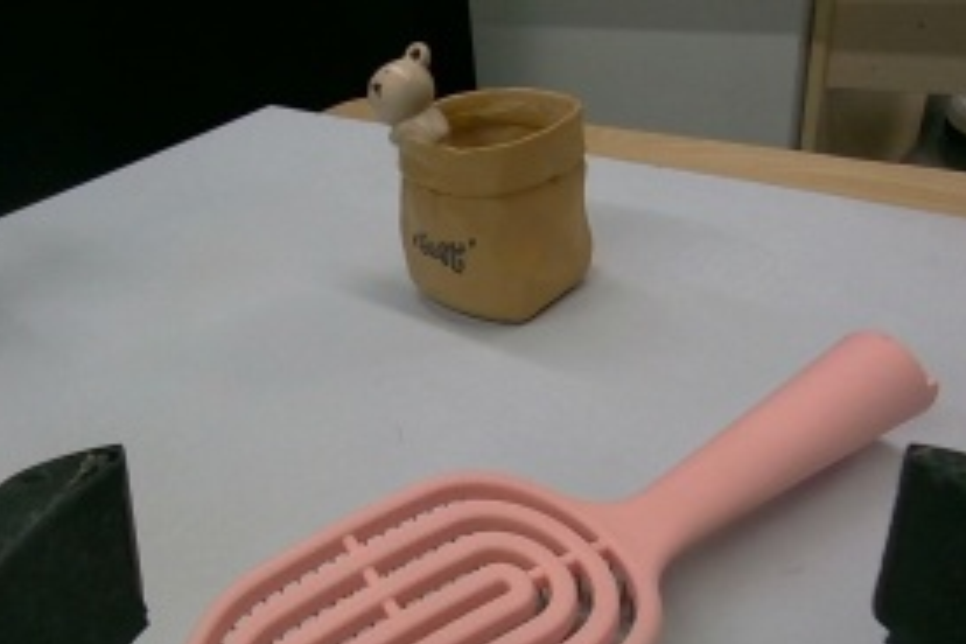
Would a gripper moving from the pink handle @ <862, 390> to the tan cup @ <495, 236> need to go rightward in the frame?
no
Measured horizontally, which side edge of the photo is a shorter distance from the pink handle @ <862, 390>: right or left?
right
